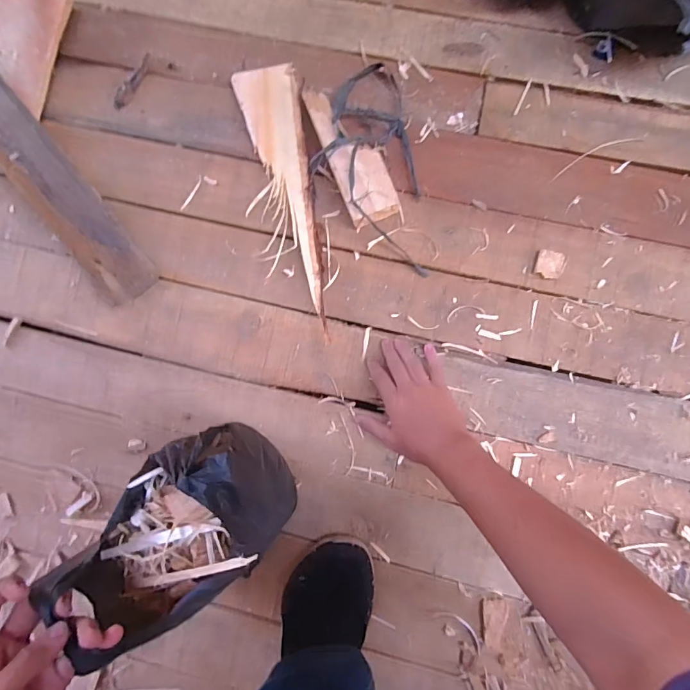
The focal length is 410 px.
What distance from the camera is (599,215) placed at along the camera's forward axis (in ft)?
1.643

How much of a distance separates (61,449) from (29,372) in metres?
0.113

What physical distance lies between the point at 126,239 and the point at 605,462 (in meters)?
0.656

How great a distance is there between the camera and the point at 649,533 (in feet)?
1.581

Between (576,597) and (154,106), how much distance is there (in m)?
0.705

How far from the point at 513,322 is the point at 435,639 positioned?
396 mm

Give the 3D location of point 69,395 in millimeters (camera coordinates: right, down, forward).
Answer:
(-361, 67, 541)

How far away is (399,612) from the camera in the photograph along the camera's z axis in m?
0.502

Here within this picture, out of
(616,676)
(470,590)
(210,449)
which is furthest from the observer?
(470,590)

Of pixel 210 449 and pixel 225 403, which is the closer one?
pixel 210 449

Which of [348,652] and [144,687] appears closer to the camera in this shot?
[348,652]

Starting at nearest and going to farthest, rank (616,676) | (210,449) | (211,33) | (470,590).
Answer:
(616,676) < (210,449) < (470,590) < (211,33)

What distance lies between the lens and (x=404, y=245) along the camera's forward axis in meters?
0.516

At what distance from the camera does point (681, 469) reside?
18.83 inches

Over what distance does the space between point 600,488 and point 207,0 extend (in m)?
0.809

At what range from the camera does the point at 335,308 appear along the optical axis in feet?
1.719

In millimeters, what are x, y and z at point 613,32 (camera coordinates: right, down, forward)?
(322, -375, 495)

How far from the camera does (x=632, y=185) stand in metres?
0.499

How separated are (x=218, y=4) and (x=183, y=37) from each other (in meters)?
0.066

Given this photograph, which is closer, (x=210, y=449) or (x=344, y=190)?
(x=210, y=449)

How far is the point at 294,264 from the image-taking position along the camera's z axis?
534mm

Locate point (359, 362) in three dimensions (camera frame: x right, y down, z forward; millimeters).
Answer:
(19, 23, 529)

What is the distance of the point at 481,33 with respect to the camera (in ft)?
1.740
